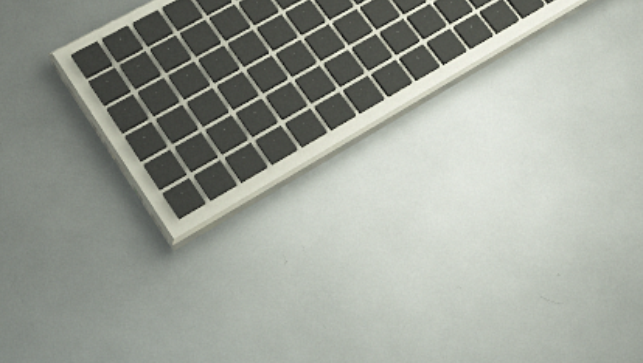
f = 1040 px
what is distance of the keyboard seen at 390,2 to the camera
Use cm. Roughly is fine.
The camera is 59 centimeters from the keyboard seen at 390,2.
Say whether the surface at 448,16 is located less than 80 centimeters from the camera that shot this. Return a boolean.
True
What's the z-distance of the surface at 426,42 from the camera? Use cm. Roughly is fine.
Roughly 58 centimeters from the viewpoint.
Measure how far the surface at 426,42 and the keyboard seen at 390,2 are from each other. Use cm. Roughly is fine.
About 3 centimeters apart.
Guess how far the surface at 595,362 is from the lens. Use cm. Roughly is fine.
Depth: 54 centimeters.
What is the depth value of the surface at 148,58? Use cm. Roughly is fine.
The surface at 148,58 sits about 56 centimeters away.
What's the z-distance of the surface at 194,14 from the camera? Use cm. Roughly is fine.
Roughly 57 centimeters.
